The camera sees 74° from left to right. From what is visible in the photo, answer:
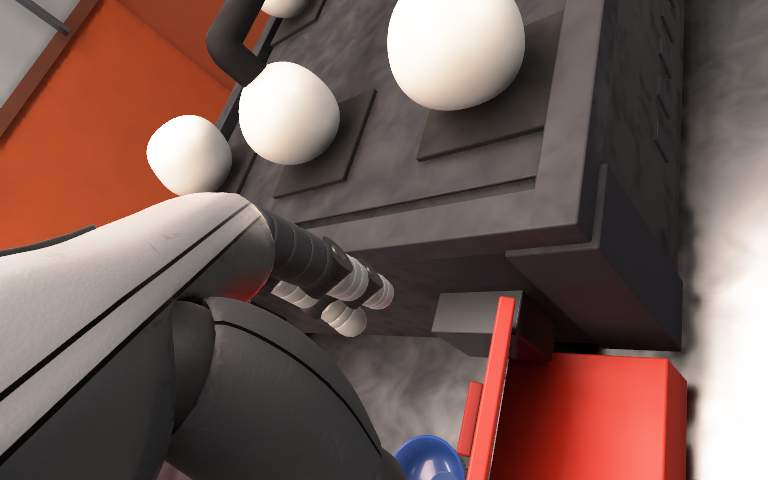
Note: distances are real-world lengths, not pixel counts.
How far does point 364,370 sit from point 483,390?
364 millimetres

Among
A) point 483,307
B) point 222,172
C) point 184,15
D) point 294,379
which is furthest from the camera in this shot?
point 184,15

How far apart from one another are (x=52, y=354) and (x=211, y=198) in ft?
0.209

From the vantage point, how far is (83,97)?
11.277 ft

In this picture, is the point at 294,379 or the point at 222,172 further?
the point at 222,172

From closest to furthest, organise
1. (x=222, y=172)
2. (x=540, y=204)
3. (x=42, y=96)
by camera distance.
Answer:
(x=540, y=204), (x=222, y=172), (x=42, y=96)

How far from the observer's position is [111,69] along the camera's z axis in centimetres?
358.9

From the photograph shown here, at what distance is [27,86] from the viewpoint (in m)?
3.162

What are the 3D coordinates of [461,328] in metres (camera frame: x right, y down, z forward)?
(0.070, 0.080, 0.462)

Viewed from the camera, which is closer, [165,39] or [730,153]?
[730,153]

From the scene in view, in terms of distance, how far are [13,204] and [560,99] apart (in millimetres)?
3596

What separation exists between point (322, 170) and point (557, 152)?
0.993 ft

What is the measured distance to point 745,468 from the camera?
15.37 inches

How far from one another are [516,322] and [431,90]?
0.668ft

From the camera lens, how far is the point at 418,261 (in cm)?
44.4

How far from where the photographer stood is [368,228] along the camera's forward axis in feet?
1.520

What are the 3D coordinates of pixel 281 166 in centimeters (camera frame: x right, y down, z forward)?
(-13.8, -9.9, 69.0)

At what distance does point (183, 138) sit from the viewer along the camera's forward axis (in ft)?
2.280

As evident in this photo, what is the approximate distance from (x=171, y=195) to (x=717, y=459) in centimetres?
391.3

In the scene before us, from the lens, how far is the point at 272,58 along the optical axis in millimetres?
938

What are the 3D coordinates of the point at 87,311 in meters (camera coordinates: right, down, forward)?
(-0.038, 0.009, 0.066)

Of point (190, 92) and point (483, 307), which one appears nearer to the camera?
point (483, 307)

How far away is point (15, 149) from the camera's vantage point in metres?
3.125
